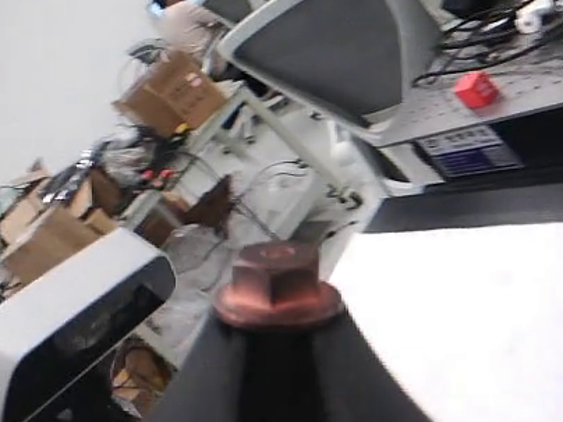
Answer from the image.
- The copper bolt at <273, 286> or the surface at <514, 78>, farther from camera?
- It would be the surface at <514, 78>.
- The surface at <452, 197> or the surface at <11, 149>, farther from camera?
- It would be the surface at <11, 149>.
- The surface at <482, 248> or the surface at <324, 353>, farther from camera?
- It would be the surface at <482, 248>.
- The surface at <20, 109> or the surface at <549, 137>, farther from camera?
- It would be the surface at <20, 109>.
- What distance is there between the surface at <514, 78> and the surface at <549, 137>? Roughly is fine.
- Straight line: 97 mm.
